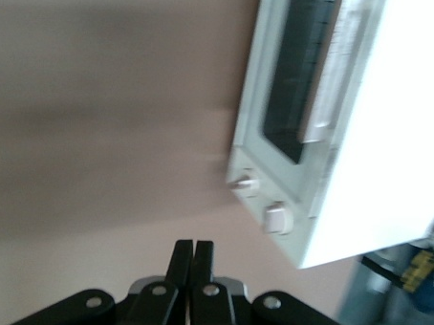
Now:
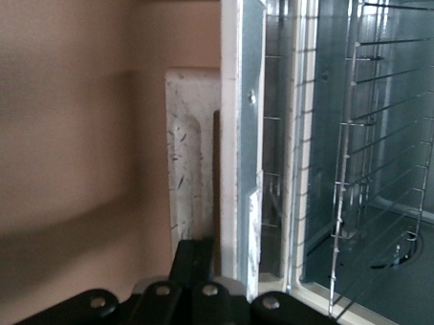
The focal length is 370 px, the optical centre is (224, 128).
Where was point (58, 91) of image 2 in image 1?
out of view
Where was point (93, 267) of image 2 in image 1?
[121, 62]
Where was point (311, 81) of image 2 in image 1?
out of view
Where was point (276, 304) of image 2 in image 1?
on the gripper
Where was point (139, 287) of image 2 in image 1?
on the gripper
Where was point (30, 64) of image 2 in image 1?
out of view
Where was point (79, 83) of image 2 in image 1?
out of view
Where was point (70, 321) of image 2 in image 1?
on the gripper
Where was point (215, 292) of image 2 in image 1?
on the gripper
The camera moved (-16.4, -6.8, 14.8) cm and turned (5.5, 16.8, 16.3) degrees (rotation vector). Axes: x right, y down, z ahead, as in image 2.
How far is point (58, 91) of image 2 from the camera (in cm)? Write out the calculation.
Same point in image 1: out of view, so can't triangulate
Depth ≈ 18.5 cm
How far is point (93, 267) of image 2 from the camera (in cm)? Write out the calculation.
Same point in image 1: (121, 62)
Lens distortion: small
Corrected for the turn = (121, 62) rotated by (-5.5, -16.8, -16.3) degrees = (-19, 144)
Parallax in y = 144 − 267 = -123 px
Pixels from centre = 144 − 128 = 16 px
Depth = (focal length × move down − pixels from centre × move ahead) ÷ parallax = (370 × (-6.8) − 16 × 14.8) ÷ (-123) = (-2516 − 236.8) ÷ (-123) = -2752.8 ÷ (-123) = 22.4 cm
